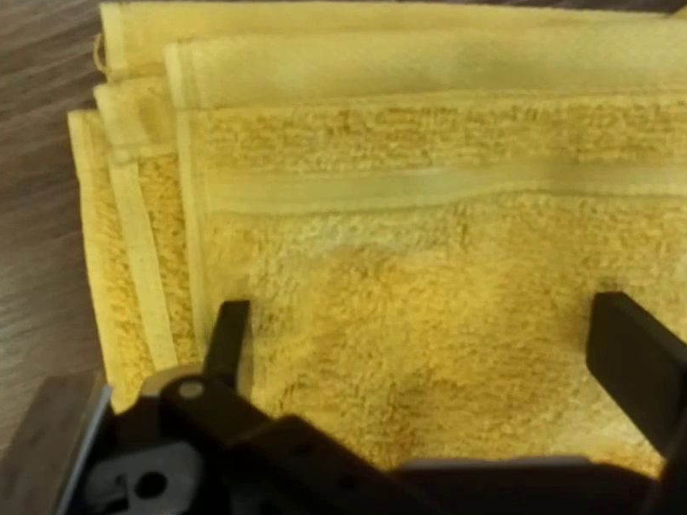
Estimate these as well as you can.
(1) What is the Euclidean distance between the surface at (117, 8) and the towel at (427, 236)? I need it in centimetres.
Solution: 8.9
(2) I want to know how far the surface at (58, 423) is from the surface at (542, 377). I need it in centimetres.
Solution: 11.8
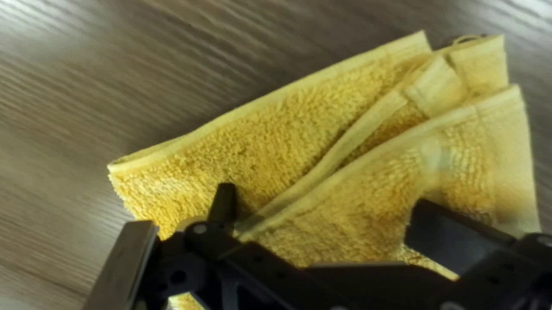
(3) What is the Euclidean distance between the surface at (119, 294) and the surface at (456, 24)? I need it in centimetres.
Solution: 13.7
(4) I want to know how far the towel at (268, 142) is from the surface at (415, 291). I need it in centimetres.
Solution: 7.8
